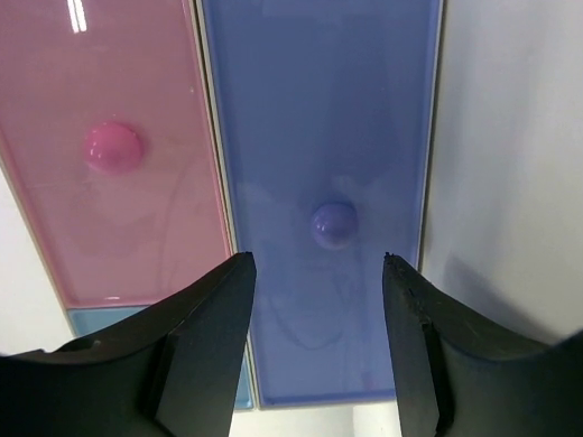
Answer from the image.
**Question:** To shove the pink drawer at (88, 85) toward the middle of the image, which side of it do you press on, right or left?
[A] right
[B] left
**Answer:** B

**Question:** To centre the pink drawer at (88, 85) by trimming the frame, which side should I trim, left or right?
[A] right
[B] left
**Answer:** A

